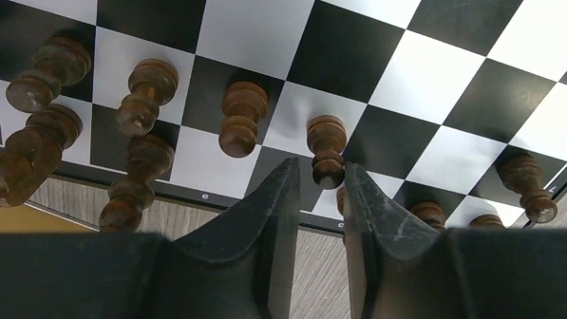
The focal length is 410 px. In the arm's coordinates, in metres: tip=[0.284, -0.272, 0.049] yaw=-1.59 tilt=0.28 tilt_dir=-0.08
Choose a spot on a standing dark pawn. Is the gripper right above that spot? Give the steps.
Standing dark pawn: pixel (327, 152)
Where the gripper would land: (317, 167)
Offset right in the image ≈ 0.003 m
Offset up in the image ≈ 0.009 m
Image right, in the arm's axes = (cos(yaw), sin(yaw)) = (cos(-1.59), sin(-1.59)) = (-0.019, -1.000)
Image up, in the arm's axes = (-sin(yaw), cos(yaw)) = (1.000, -0.019)
Move = offset right × image right + offset up × image up = 0.003 × (-0.019, -1.000) + 0.009 × (1.000, -0.019) = (0.009, -0.003) m
New position = tip + move = (0.284, -0.272) + (0.009, -0.003) = (0.293, -0.275) m
Distance to move = √(0.009² + (-0.003)²) = 0.009 m
Lined up (within 0.02 m)? 0.009 < 0.02, so yes
